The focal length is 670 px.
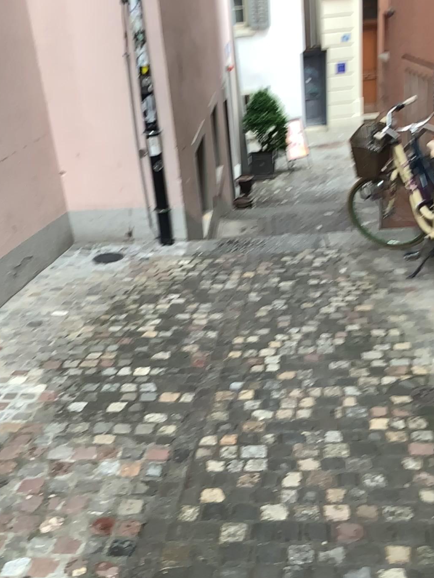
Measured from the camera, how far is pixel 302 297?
15.1 feet

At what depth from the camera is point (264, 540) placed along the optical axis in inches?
91.3

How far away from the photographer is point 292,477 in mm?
2658

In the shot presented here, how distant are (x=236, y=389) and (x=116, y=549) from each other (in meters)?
1.22

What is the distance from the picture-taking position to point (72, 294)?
195 inches

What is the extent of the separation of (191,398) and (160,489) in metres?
0.75

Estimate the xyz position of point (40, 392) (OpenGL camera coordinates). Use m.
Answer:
(-0.92, -0.54, -3.51)

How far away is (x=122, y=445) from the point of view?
299cm

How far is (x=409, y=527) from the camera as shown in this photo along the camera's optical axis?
7.53 feet

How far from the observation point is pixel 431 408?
3.02 metres

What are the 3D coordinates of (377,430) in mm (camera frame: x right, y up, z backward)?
(702, -615, -2909)

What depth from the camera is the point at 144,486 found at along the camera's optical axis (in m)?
2.69

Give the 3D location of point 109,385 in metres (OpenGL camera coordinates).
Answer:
(-0.56, -0.51, -3.54)

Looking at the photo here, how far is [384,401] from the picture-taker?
123 inches

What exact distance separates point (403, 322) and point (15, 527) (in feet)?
8.15
